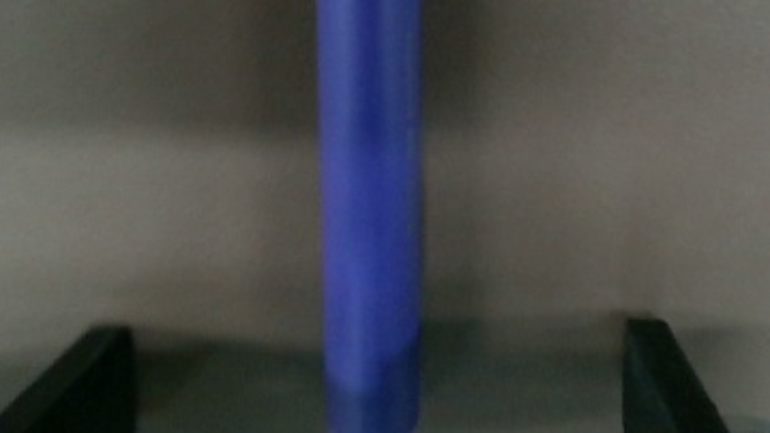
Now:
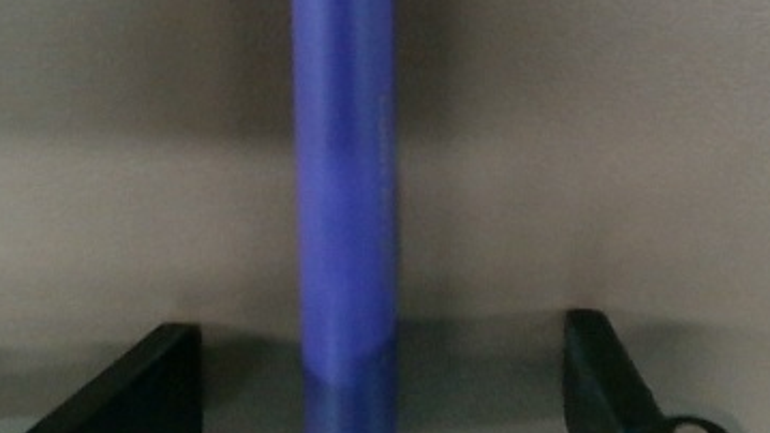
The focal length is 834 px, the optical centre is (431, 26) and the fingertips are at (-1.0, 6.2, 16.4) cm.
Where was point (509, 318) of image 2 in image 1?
[542, 319]
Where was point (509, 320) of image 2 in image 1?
[542, 322]
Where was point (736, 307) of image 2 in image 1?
out of view
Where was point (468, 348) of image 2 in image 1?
[498, 350]
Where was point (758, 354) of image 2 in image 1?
out of view
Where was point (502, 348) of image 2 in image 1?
[535, 351]
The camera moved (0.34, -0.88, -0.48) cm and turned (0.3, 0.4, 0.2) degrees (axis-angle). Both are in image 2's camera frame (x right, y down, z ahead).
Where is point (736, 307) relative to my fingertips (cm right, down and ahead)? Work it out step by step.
In image 1: out of view, so can't triangulate
Depth by eye ≈ 14.7 cm
Right of the camera = (x − centre x) × depth / focal length = (736 − 431) × 14.7 / 834 = 5.4 cm
Down from the camera = (y − centre y) × depth / focal length = (307 − 26) × 14.7 / 834 = 5.0 cm
From the fingertips = (right, down, depth) − fingertips = (5.4, 5.0, 14.7) − (-1.0, 6.2, 16.4) = (6.4, -1.2, -1.7) cm
Would the fingertips close on that exact spot? no
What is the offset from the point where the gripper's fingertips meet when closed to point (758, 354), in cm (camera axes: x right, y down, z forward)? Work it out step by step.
In image 1: out of view, so can't triangulate
Depth by eye ≈ 14.9 cm
Right of the camera = (x − centre x) × depth / focal length = (758 − 431) × 14.9 / 834 = 5.8 cm
Down from the camera = (y − centre y) × depth / focal length = (354 − 26) × 14.9 / 834 = 5.9 cm
From the fingertips = (right, down, depth) − fingertips = (5.8, 5.9, 14.9) − (-1.0, 6.2, 16.4) = (6.8, -0.3, -1.5) cm
Would the fingertips close on that exact spot? no
